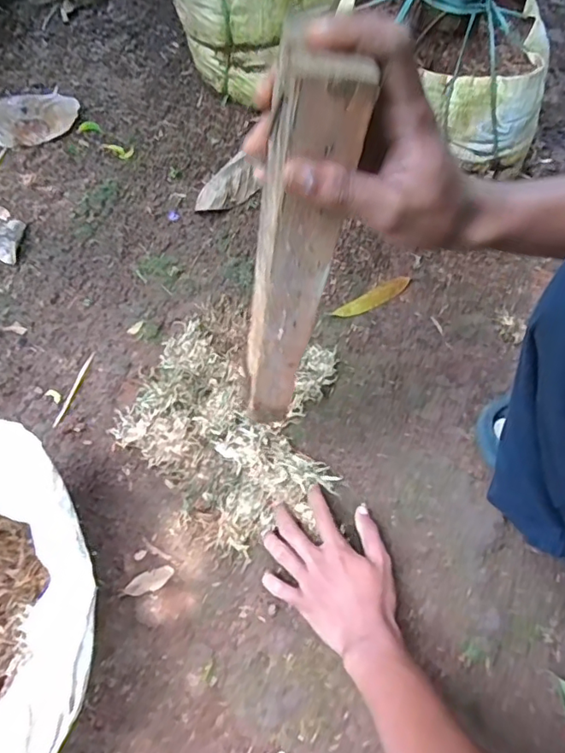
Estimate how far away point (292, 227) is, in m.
0.356
